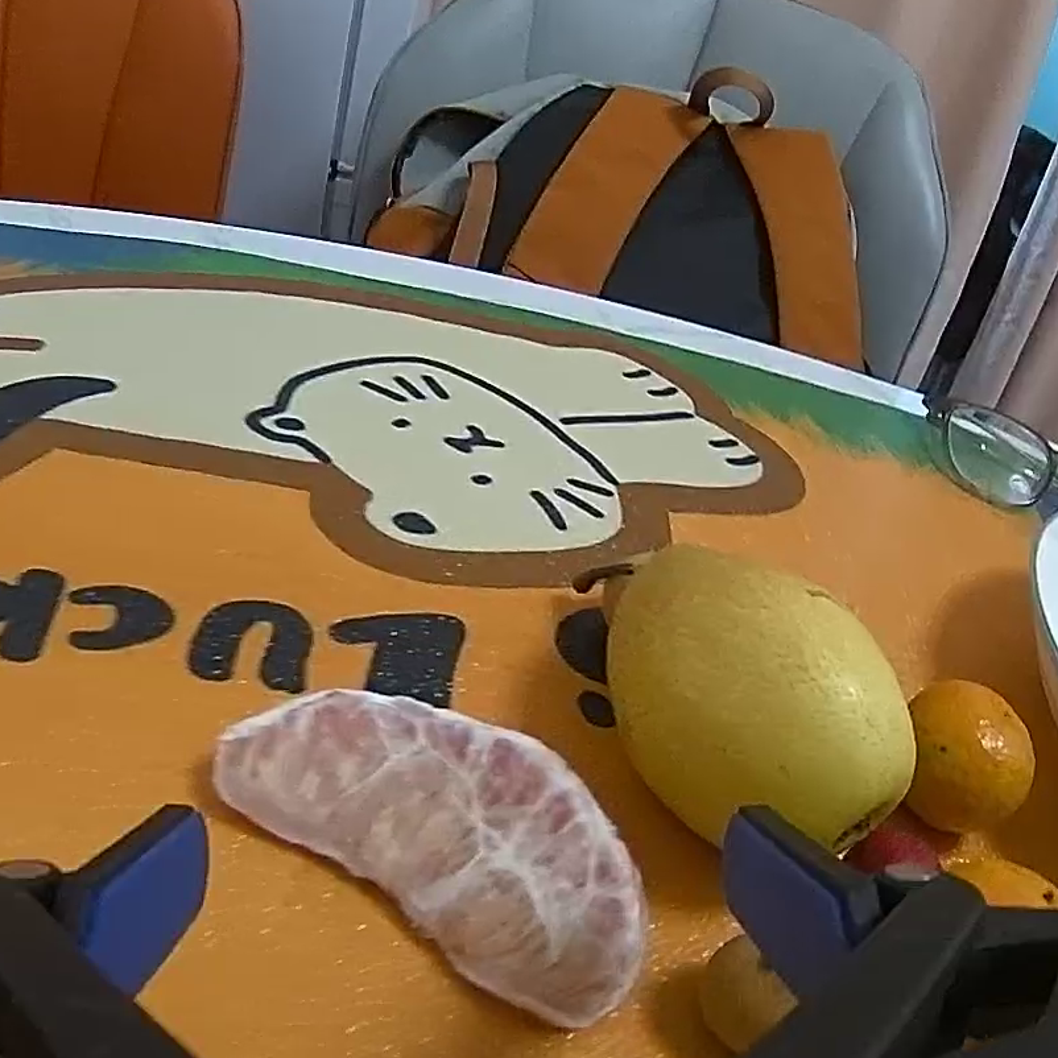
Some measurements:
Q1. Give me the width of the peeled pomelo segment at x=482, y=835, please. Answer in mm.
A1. 42mm

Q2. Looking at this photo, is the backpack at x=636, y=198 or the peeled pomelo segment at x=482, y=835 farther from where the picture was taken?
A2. The backpack

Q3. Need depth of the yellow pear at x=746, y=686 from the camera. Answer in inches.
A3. 7.4in

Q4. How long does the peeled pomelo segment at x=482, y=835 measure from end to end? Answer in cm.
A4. 8.9cm

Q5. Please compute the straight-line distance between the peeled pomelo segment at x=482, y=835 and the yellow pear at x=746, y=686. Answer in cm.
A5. 5.9cm

